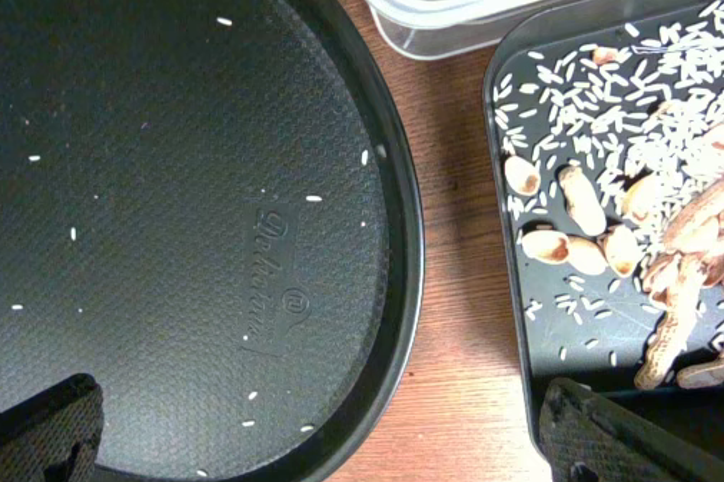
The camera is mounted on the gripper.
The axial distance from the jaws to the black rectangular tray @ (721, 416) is 0.080 metres.
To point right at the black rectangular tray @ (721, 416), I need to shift 0.176 metres right and 0.088 metres down.
